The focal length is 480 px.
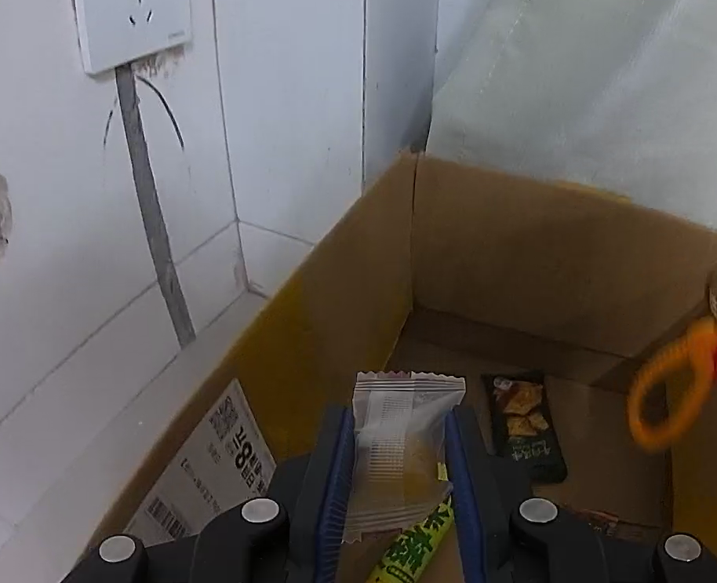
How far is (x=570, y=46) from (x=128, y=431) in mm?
391

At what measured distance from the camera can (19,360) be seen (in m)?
0.247

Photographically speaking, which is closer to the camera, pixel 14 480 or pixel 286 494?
pixel 286 494

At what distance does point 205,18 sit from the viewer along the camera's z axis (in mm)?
295

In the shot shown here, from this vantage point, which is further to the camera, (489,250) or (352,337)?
(489,250)

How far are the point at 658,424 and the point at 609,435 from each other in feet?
0.137

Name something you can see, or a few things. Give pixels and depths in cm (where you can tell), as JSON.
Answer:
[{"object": "grey cable run", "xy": [148, 213]}, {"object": "yellow-green stick packet", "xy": [391, 582], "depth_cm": 22.2}, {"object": "shipping label", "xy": [219, 479], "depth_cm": 16.5}, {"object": "open cardboard box", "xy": [549, 246], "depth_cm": 29.3}, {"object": "clear snack sachet", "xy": [401, 452]}, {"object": "pale curtain", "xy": [666, 2], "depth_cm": 16.9}]

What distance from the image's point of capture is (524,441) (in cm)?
29.9

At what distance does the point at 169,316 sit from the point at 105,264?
8.4 centimetres

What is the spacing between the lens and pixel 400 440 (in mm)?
121

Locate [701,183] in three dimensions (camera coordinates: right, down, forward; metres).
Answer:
(0.211, -0.068, 0.239)

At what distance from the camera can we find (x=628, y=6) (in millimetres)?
184

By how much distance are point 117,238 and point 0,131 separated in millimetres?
118

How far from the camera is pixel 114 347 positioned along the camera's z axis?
1.060 feet

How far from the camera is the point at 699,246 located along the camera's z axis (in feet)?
0.808

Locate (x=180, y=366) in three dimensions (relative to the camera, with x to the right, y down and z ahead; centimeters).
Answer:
(-14.9, 6.2, 38.3)

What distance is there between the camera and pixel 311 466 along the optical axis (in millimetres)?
91

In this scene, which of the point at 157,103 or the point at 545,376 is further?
the point at 545,376
